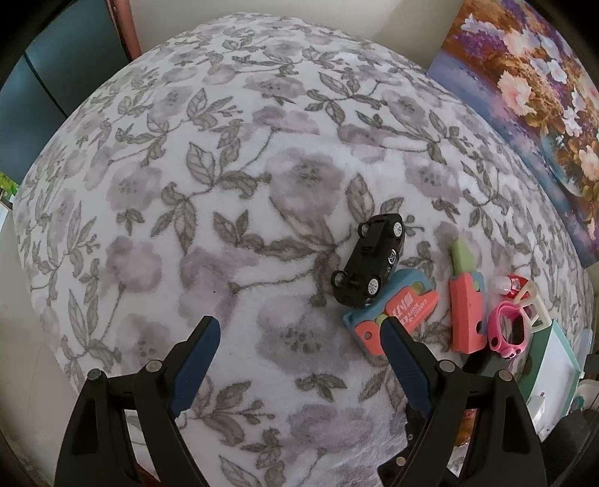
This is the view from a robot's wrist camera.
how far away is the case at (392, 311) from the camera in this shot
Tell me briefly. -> Roughly 14.5 cm from the viewpoint.
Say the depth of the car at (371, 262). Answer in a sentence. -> The car at (371, 262) sits about 14.7 cm away.
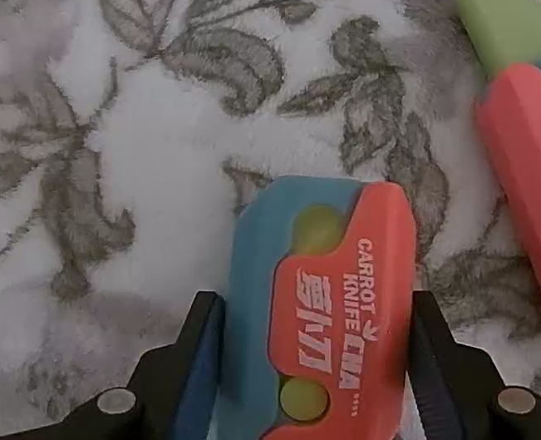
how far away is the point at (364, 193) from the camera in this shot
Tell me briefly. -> Roughly 11.0 cm from the viewpoint.
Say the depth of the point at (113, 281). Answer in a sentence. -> The point at (113, 281) sits about 13.2 cm away.
